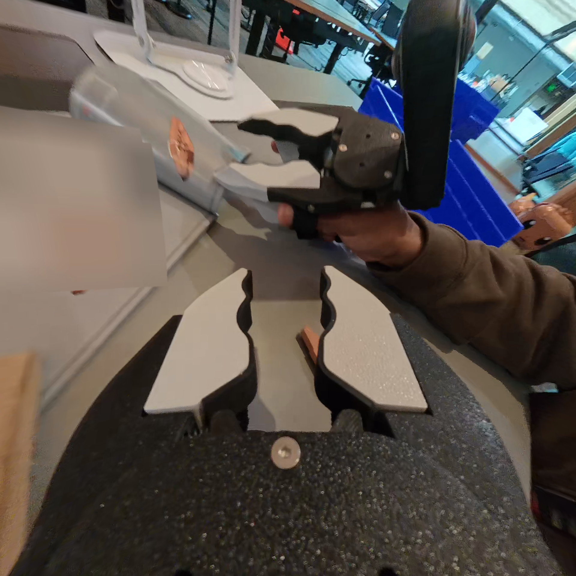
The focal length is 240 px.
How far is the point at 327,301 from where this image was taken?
0.100 m

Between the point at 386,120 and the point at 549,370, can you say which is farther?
the point at 386,120

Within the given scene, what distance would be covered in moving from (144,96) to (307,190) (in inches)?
6.00

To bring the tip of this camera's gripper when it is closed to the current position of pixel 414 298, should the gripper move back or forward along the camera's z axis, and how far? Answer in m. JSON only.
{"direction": "forward", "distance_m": 0.140}

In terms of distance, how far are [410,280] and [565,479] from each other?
9.77 inches

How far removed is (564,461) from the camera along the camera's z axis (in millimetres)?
252

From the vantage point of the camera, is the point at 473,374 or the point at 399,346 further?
the point at 473,374

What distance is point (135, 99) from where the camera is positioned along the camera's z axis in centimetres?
18.9

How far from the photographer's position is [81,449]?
2.11 inches

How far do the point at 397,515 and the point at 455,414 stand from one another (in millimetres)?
30

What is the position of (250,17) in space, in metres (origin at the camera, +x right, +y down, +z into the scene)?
(-0.469, -3.376, 3.013)

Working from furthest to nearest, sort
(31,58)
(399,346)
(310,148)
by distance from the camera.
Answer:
(31,58)
(310,148)
(399,346)

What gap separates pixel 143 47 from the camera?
302mm

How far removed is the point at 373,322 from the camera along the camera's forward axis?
0.089 m

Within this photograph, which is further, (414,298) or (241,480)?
(414,298)

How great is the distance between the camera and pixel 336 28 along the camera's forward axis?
6.835ft

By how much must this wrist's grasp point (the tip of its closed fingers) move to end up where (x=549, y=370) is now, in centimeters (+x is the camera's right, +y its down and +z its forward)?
(31.8, 10.9, 14.9)

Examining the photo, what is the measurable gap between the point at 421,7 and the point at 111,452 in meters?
0.192

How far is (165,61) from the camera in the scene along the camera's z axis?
329 millimetres

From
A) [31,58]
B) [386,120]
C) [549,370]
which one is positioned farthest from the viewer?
[386,120]

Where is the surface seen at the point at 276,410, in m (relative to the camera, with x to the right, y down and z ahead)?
(-0.009, 0.090, 0.177)

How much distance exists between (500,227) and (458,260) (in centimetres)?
22.7

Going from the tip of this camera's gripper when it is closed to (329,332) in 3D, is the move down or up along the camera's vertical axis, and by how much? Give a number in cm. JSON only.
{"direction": "down", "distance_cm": 2.5}

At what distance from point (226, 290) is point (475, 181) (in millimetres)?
531

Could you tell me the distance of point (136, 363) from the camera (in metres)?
0.073

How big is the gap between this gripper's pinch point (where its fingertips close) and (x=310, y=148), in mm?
135

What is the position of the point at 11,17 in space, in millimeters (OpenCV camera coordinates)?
(-289, -283, 253)
